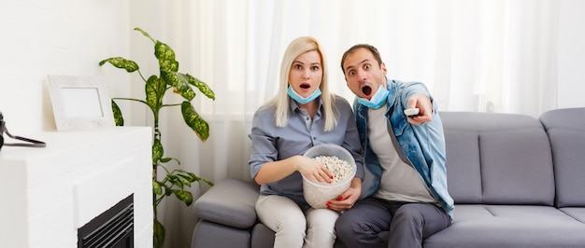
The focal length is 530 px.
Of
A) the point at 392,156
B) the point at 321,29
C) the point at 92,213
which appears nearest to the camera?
the point at 92,213

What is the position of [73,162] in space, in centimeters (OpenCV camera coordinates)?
(-69, 12, 168)

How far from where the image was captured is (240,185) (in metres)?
2.91

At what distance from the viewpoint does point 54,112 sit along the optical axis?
2.01m

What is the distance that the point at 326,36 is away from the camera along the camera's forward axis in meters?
3.06

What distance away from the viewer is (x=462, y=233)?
230 centimetres

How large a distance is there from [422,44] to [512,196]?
3.20 ft

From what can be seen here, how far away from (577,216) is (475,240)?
675 millimetres

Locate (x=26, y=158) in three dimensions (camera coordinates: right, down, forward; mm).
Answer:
(-705, 90, 1419)

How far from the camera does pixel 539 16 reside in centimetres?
307

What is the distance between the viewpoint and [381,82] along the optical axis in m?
2.51

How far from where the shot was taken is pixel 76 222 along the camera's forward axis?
5.62ft

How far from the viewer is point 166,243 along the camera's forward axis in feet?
10.3

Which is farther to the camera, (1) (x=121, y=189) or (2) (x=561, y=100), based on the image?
(2) (x=561, y=100)

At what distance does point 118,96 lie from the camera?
2.86 m

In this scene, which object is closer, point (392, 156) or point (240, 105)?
point (392, 156)

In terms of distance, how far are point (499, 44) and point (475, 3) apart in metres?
0.28

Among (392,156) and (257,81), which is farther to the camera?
(257,81)

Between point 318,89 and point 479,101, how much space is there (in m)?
1.14

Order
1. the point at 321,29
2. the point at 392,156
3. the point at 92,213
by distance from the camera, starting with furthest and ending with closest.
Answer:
the point at 321,29 → the point at 392,156 → the point at 92,213

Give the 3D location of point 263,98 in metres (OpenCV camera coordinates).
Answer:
(-0.17, -0.15, 3.12)

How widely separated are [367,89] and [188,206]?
126 cm

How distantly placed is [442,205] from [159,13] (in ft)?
5.99
